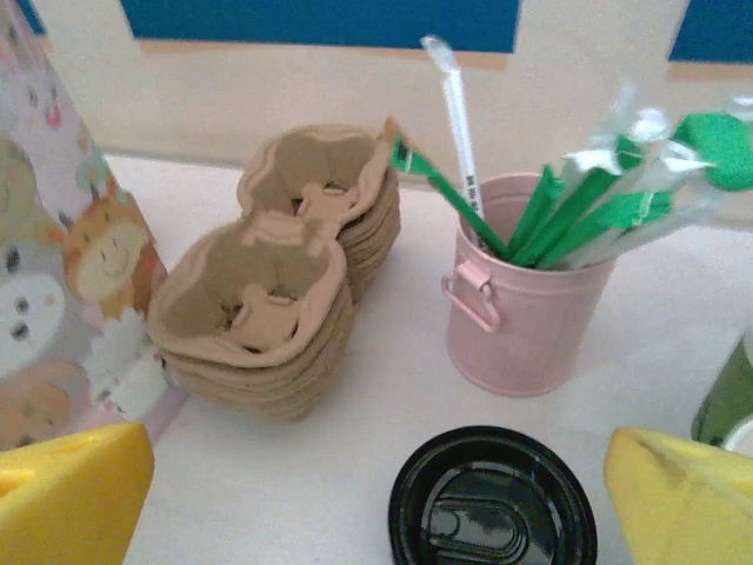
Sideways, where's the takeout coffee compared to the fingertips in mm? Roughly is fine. Right by 58 mm
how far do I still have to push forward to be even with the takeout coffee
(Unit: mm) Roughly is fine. 88 mm
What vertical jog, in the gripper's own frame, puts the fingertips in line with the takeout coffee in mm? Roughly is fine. Down by 134 mm
